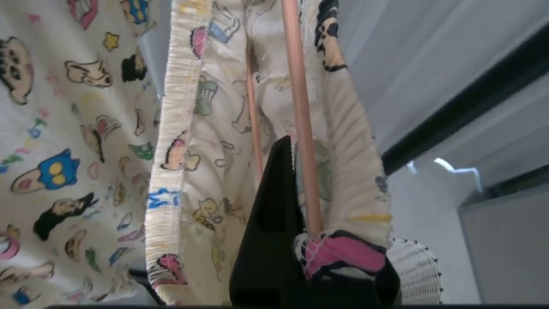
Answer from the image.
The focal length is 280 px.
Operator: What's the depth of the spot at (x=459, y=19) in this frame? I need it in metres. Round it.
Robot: Approx. 0.71 metres.
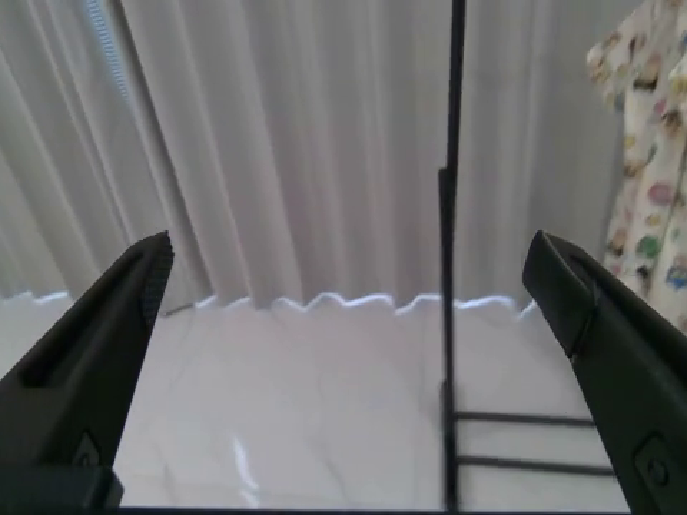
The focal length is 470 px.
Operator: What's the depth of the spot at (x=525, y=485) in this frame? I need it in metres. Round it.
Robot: Approx. 1.10 metres.
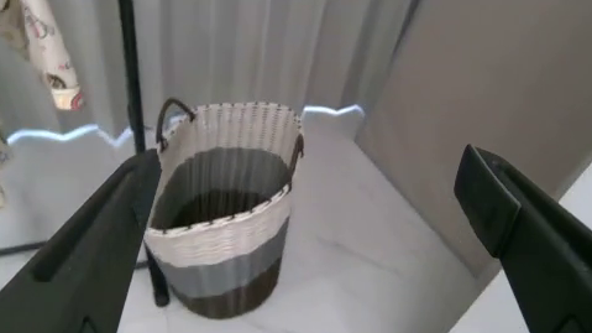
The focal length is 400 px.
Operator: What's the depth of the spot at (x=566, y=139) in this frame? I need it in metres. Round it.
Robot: Approx. 1.08 metres.
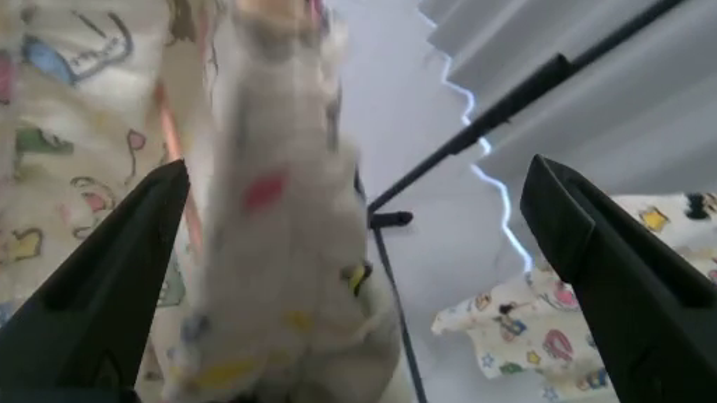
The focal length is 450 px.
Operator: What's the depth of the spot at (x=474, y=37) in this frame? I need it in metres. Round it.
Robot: Approx. 1.64 metres.
